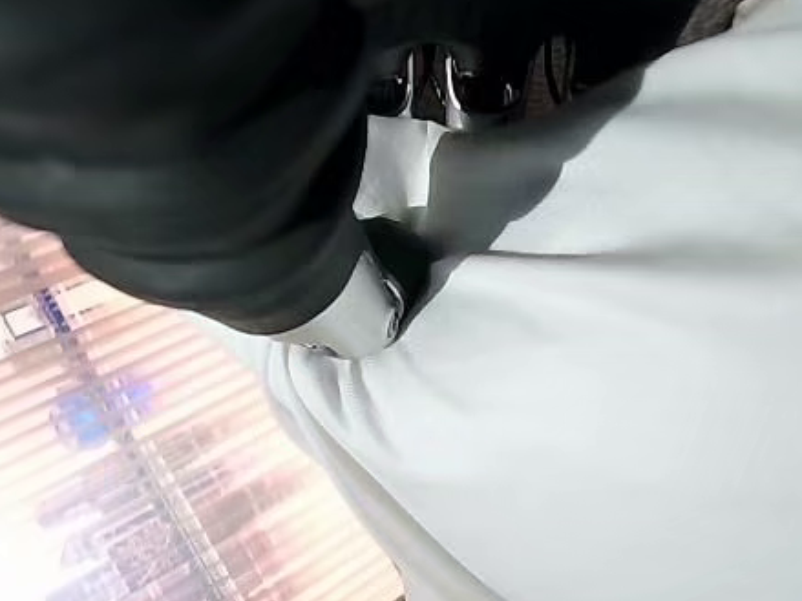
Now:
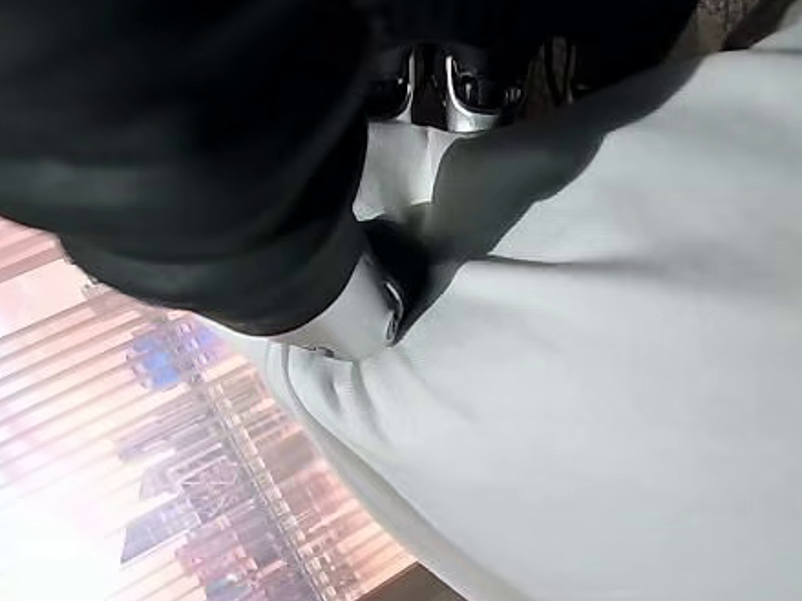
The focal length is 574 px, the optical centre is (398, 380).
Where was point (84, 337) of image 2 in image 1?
[3, 394]
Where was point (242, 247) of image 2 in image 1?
on the gripper
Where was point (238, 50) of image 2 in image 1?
on the gripper
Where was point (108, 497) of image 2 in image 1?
[25, 568]
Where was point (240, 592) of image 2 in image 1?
out of view
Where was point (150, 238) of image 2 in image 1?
on the gripper
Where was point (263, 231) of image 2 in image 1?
on the gripper
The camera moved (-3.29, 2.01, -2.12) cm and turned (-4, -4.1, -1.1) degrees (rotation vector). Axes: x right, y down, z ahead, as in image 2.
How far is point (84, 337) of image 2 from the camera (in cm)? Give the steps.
In image 1: (3, 394)
Lens distortion: small
Corrected for the turn = (3, 394) rotated by (4, 4.1, 1.1) degrees = (61, 347)
Parallax in x = 61 - 84 = -23 px
Pixels from centre = 61 - 398 = -337 px
Depth = (focal length * move right - pixels from centre * move ahead) / parallax = (574 * (-3.29) - (-337) * (-2.12)) / (-23) = (-1888.46 - 714.44) / (-23) = -2602.9 / (-23) = 113.2 cm
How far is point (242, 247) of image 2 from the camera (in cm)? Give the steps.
In image 1: it moves with the camera, so can't triangulate
Estimated depth ~ 7.2 cm
